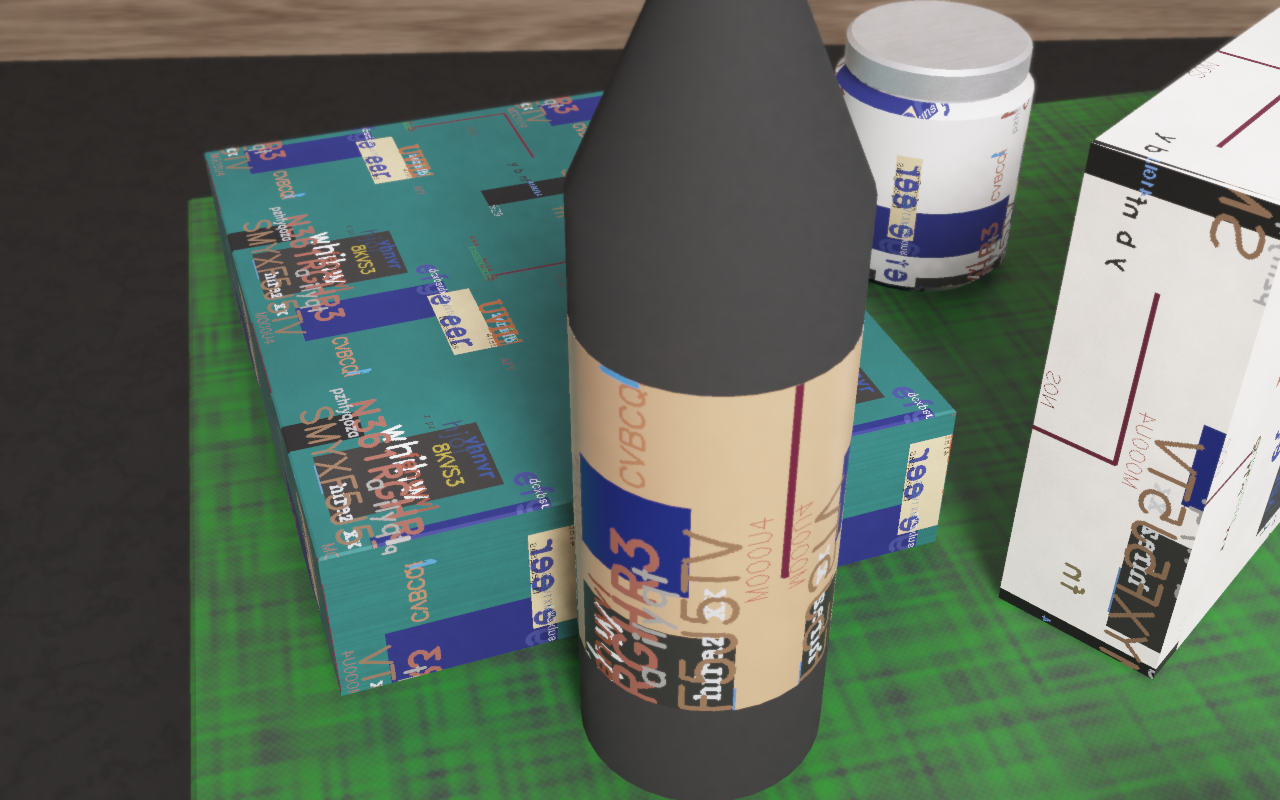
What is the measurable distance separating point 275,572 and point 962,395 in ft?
0.919

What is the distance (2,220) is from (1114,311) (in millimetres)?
2291

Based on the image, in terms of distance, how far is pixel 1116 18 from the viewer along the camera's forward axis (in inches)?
116.00

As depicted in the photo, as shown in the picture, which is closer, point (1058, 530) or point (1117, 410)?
point (1117, 410)

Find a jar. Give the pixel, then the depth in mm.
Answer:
(938, 136), 613 mm

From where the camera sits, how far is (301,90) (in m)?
2.772

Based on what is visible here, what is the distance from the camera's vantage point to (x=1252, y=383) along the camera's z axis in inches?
16.36

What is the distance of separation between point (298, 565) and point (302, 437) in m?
0.061

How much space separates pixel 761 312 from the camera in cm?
33.6

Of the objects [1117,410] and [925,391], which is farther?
[925,391]

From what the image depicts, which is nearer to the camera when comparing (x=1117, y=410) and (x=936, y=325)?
(x=1117, y=410)

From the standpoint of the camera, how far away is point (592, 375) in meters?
0.365

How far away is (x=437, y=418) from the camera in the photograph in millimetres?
490

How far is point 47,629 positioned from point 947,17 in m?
1.346

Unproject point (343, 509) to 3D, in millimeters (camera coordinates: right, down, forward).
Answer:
(-91, 34, 453)

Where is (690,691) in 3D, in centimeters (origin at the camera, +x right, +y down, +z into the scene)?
(1.4, 8.1, 41.0)

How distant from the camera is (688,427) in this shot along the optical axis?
35.5cm

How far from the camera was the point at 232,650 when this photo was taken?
0.488m
